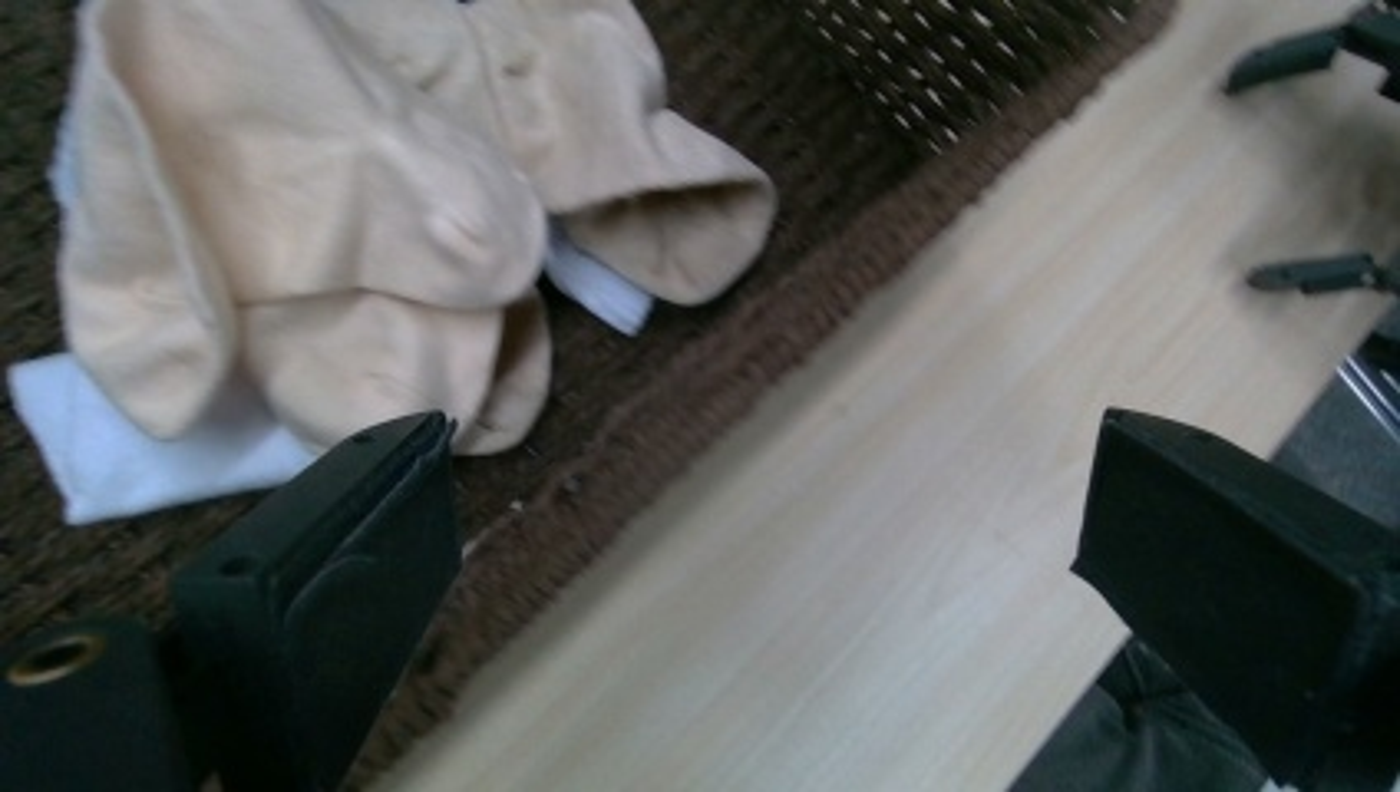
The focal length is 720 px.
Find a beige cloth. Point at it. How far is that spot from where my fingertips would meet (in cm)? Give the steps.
Where the fingertips would meet: pixel (761, 443), depth: about 11.4 cm
Beige cloth: pixel (348, 212), depth: about 18.6 cm
Forward = object depth - fingertip depth = 18.6 - 11.4 = 7.2 cm
Right of the fingertips: about -10.1 cm
Down from the fingertips: about -5.5 cm
Distance = sqrt(forward^2 + right^2 + down^2) = sqrt(7.2^2 + (-10.1)^2 + (-5.5)^2) = 13.6 cm
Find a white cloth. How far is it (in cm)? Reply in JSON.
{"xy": [117, 453], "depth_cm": 20.1}
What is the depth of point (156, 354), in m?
0.186
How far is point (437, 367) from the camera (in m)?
0.203
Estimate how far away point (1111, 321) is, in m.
0.309
